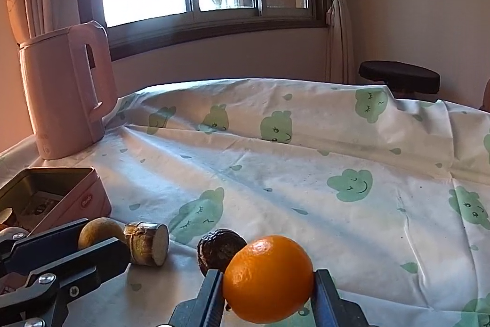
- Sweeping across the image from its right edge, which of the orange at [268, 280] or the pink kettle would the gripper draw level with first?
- the orange
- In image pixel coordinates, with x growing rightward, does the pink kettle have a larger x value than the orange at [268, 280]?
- no
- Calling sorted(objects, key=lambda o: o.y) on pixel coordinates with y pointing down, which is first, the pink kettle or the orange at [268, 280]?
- the pink kettle
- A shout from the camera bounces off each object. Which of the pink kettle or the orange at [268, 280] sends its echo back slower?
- the pink kettle
